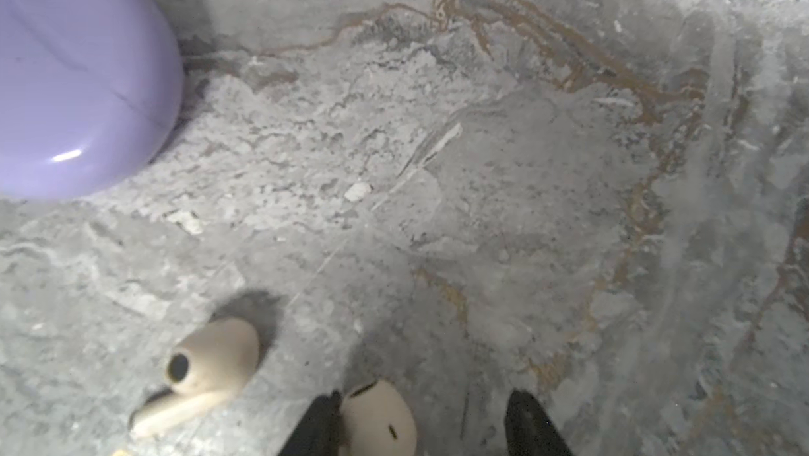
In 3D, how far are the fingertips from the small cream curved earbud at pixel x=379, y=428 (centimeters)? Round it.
Approx. 1 cm
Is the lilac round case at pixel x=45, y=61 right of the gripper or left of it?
Left
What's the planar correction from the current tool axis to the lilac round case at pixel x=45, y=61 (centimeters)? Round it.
Left: 7 cm, up: 7 cm
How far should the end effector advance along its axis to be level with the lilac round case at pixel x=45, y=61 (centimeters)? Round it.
Approx. 3 cm
